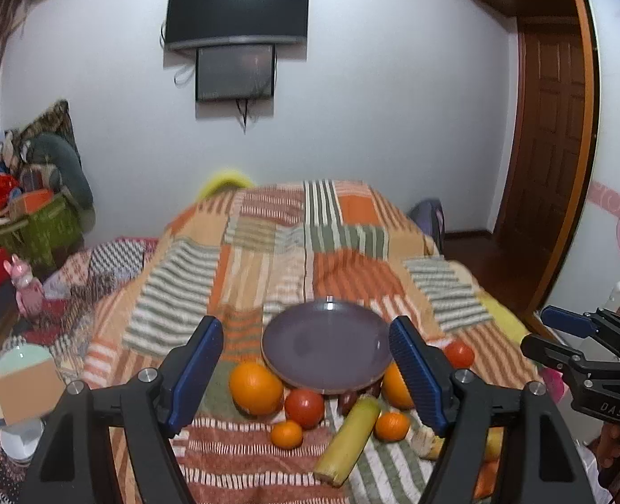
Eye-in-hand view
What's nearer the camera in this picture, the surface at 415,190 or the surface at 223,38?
The surface at 223,38.
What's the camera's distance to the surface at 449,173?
Approx. 172.7 cm.
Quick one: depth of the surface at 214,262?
Approx. 55.0 cm.
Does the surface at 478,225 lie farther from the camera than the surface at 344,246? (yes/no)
Yes.
